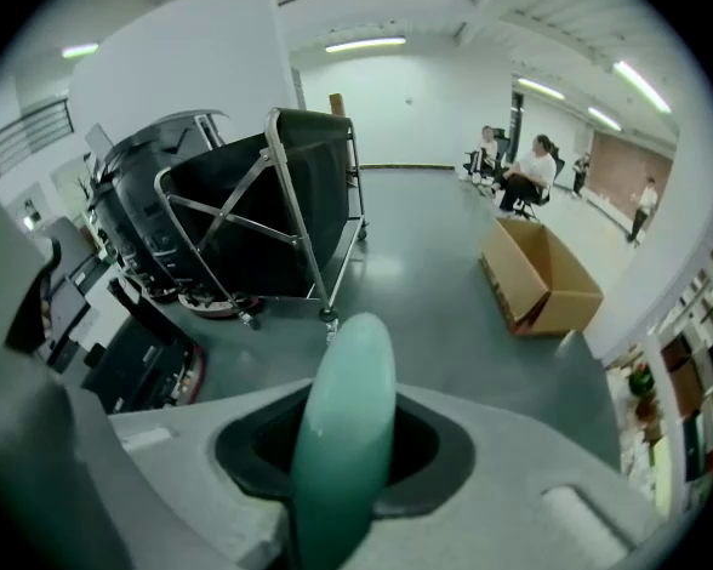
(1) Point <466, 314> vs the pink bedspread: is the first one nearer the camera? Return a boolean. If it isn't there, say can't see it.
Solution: can't see it
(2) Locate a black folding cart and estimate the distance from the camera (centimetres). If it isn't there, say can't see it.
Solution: <285, 207>, 41.3 cm
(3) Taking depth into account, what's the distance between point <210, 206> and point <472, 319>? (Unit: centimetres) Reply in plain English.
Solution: 113.2 cm or so.
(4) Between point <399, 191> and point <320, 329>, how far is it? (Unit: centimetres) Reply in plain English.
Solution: Around 205.0 cm.
